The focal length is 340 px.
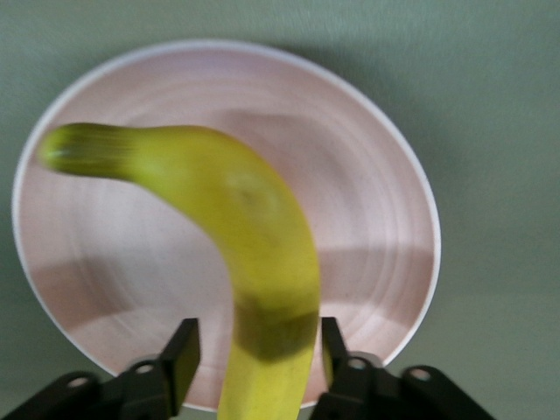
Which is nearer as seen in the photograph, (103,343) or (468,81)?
(468,81)

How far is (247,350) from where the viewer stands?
145 mm

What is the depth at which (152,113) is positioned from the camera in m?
0.150

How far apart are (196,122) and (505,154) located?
14.5 centimetres

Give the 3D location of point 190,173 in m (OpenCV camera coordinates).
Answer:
(-0.031, -0.013, 0.115)

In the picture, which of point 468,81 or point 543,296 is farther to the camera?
point 543,296

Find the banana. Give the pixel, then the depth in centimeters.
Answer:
(253, 255), 12.7 centimeters

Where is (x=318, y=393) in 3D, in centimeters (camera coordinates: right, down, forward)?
(2.0, 10.3, 19.0)

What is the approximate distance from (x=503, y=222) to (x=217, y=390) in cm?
18.7

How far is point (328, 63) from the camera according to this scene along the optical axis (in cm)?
14.7

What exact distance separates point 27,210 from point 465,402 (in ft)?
0.625

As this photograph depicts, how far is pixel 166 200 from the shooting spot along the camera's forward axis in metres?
0.123

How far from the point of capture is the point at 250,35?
0.144m

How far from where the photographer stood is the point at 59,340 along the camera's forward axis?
221 mm

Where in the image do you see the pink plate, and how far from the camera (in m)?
[367, 211], 0.165 m

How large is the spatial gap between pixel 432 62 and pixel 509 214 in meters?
0.087

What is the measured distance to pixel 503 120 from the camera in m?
0.152

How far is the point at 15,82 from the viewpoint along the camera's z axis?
0.515ft
